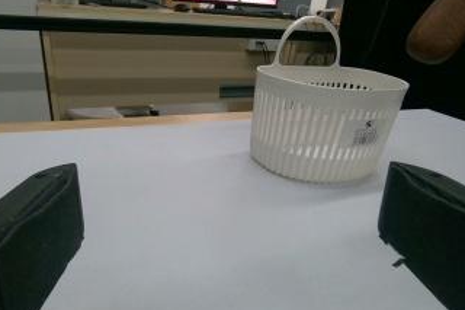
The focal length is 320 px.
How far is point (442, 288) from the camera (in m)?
0.074
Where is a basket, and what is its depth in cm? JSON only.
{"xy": [326, 106], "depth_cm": 28.8}
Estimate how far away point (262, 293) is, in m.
0.197
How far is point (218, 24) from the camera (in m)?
1.363
